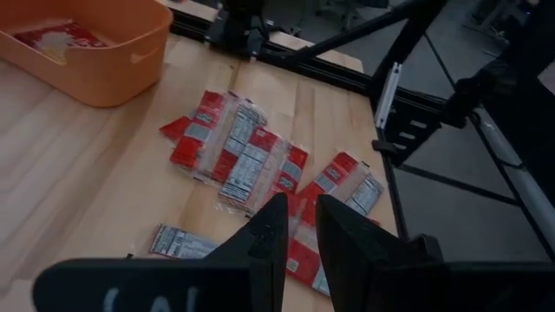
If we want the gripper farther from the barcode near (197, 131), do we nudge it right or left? right
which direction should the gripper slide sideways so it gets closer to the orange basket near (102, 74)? left
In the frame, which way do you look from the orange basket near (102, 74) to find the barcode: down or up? down
